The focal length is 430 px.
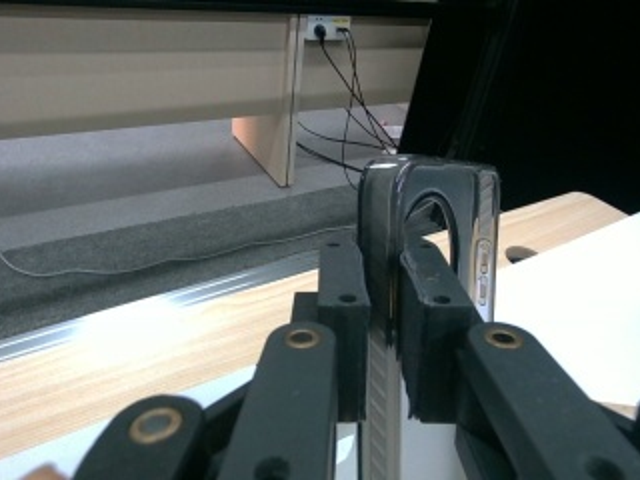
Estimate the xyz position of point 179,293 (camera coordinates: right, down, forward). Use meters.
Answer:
(-0.418, 0.158, 1.308)

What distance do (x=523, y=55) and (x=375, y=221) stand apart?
1.410 meters

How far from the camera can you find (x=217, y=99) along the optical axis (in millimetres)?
1506

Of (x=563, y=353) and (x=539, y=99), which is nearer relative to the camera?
(x=563, y=353)

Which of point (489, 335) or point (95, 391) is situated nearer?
point (489, 335)

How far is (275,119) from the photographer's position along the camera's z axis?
1.720m

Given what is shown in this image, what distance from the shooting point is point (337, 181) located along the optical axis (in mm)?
1925

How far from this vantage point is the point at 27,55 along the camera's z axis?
3.939 ft

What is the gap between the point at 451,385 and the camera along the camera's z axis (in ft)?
0.258

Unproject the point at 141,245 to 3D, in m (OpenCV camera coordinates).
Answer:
(-0.598, 0.017, 1.474)

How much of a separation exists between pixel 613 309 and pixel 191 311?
1.347 feet

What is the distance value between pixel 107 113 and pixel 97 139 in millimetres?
762

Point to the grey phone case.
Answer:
[433, 215]

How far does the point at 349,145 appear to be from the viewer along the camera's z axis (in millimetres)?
2127

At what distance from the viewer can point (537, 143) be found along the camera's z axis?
1284 millimetres

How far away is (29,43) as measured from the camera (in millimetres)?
1186

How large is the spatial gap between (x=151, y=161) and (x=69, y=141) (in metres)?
0.424

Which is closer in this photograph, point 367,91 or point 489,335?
point 489,335
